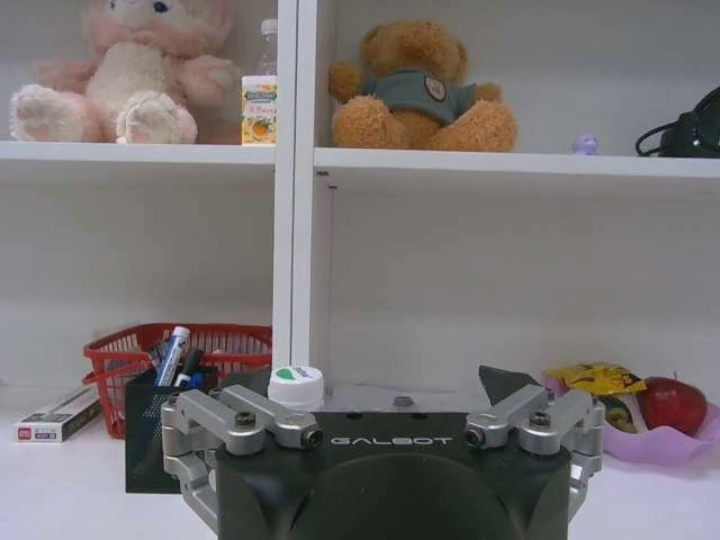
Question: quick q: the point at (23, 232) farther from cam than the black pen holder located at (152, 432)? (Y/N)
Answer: Y

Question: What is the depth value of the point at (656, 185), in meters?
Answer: 0.494 meters

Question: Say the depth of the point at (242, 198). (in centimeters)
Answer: 68.1 centimeters

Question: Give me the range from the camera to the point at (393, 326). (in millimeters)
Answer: 694 millimeters

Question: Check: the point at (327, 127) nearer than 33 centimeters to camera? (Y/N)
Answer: N

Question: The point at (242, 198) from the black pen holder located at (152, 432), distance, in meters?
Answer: 0.371 meters

